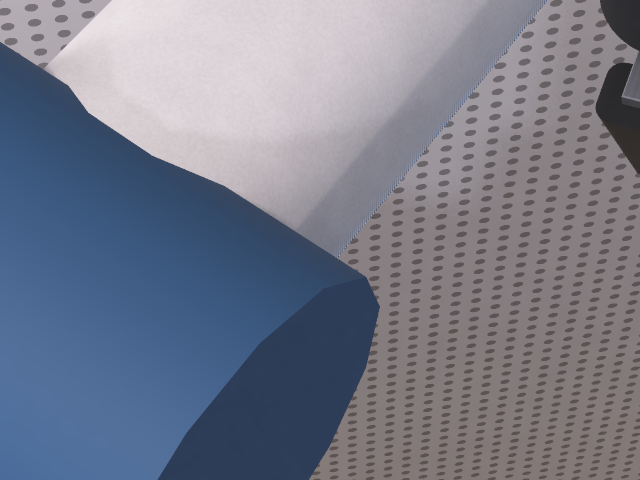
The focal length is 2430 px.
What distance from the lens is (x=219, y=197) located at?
0.479 meters

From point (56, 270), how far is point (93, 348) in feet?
0.058

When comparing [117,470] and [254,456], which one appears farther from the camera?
[254,456]

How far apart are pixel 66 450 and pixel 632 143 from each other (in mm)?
451

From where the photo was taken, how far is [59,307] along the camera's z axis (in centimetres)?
44.7

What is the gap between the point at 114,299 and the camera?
0.447m

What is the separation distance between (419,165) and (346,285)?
78.7 centimetres

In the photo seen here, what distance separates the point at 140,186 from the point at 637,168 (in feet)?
1.511

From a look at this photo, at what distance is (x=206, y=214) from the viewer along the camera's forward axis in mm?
466

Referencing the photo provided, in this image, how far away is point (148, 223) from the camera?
46.0cm

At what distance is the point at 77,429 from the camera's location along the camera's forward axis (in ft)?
1.445

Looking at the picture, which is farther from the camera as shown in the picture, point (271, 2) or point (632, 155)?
point (632, 155)

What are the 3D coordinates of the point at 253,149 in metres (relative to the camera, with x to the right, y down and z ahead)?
(-0.014, -0.018, 0.495)

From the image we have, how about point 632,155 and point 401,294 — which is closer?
point 632,155

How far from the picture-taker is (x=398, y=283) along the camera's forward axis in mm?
1369

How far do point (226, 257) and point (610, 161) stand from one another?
847 mm

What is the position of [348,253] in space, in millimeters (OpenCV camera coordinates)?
(16, 7, 1327)

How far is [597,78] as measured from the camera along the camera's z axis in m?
1.209

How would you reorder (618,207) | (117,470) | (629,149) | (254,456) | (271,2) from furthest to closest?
1. (618,207)
2. (629,149)
3. (271,2)
4. (254,456)
5. (117,470)

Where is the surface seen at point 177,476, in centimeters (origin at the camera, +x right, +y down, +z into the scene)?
(-2.6, 4.3, 44.4)

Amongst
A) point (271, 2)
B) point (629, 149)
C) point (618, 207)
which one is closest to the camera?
point (271, 2)

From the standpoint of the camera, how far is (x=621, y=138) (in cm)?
85.5

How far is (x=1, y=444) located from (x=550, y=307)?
100.5cm
